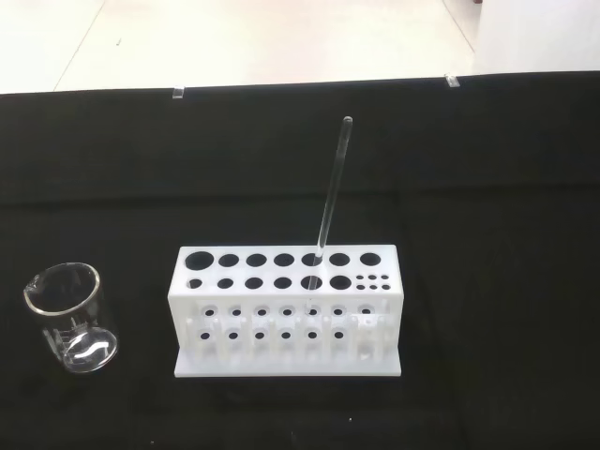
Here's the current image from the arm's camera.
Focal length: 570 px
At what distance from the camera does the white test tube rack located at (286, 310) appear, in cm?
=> 56.8 centimetres
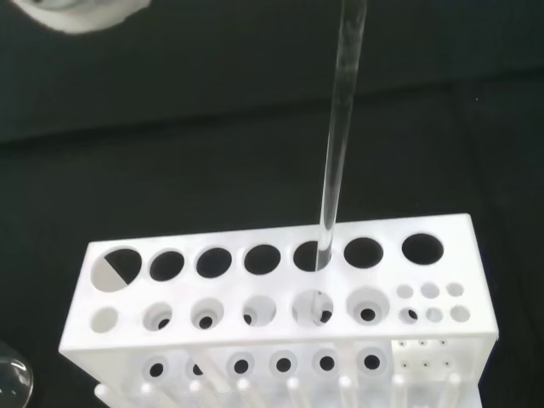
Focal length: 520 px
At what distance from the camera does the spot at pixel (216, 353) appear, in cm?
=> 35.5 centimetres
